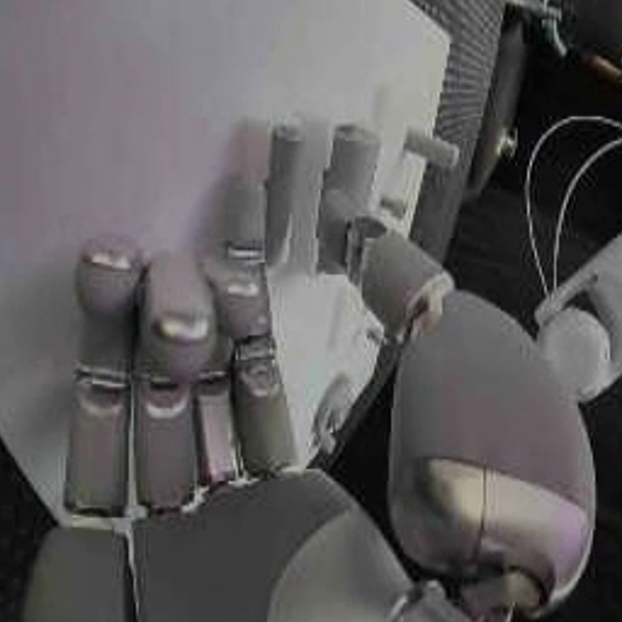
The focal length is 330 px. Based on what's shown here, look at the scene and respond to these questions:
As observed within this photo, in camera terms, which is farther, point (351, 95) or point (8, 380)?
point (351, 95)

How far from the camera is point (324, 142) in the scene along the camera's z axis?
0.541 feet

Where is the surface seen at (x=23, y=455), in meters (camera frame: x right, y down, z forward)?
(-0.102, 0.044, 0.085)

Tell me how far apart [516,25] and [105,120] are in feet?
4.988

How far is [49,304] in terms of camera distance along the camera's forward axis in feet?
0.263

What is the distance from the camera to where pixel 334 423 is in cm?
34.9

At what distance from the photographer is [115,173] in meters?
0.084

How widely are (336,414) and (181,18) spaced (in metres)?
0.317

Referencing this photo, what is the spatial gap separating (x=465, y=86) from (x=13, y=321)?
1.621 ft

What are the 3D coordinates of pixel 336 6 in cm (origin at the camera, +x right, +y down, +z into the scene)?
(1.4, -11.8, 13.1)

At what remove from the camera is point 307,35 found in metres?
0.125

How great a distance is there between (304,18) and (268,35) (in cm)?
2.4

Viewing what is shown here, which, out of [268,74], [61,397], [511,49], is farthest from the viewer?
[511,49]

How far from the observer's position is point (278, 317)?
196mm

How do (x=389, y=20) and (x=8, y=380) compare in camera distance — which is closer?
(x=8, y=380)

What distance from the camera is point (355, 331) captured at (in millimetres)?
335

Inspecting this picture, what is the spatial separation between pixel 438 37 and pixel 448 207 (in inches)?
12.58

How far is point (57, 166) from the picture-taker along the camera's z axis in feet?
0.225

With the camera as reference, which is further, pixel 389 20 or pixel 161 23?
pixel 389 20

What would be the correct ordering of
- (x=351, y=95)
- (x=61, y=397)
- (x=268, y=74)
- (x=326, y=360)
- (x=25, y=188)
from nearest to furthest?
1. (x=25, y=188)
2. (x=61, y=397)
3. (x=268, y=74)
4. (x=351, y=95)
5. (x=326, y=360)

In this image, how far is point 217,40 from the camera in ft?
0.306

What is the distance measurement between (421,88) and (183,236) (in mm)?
238

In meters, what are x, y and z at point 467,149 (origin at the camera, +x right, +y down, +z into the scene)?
(0.283, -0.227, 0.517)
